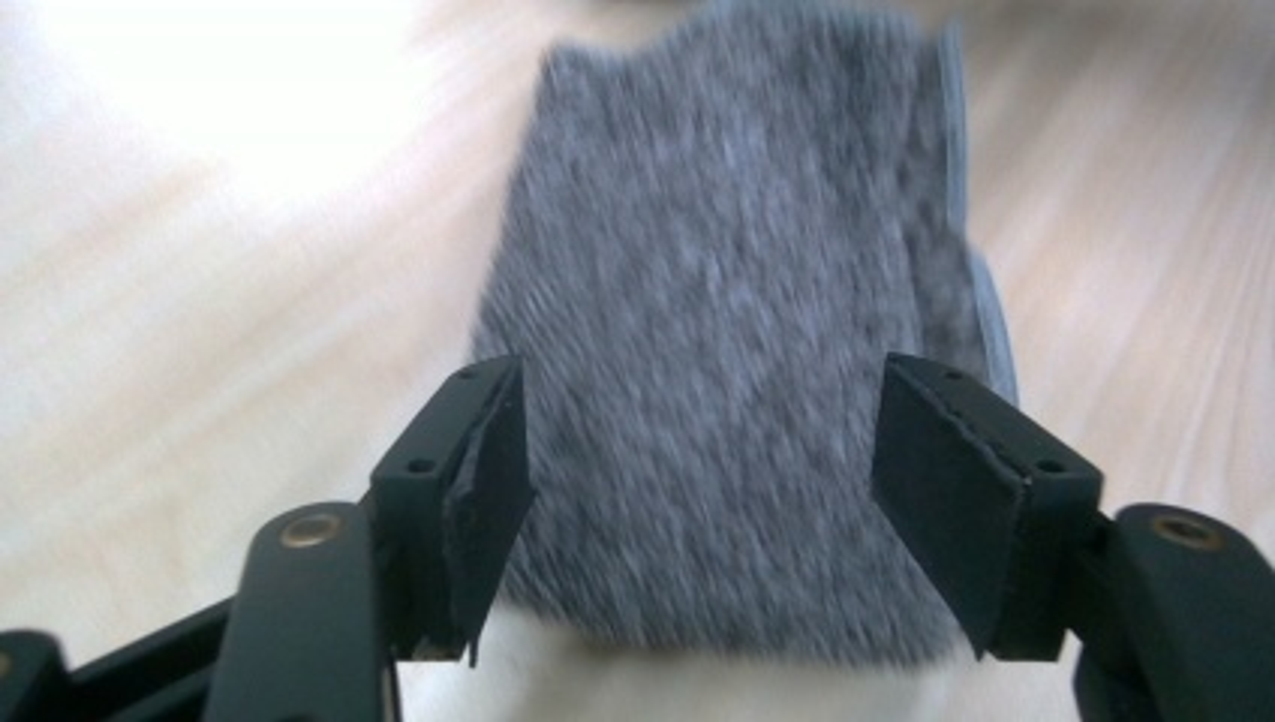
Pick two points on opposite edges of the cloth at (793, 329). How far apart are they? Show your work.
True span ≈ 12.7 cm
Edges: (482, 306), (986, 344)
Span in the image = √((986 − 482)² + (344 − 306)²) = 505 px
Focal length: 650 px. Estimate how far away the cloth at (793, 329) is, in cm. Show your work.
Distance = focal length × true span / span in the image = 650 × 12.7 / 505 = 16.3 cm
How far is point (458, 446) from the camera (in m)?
0.076
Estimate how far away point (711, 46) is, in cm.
19.9
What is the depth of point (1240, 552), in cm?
6.1
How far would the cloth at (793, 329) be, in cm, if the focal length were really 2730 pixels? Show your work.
Distance = focal length × true span / span in the image = 2730 × 12.7 / 505 = 68.7 cm
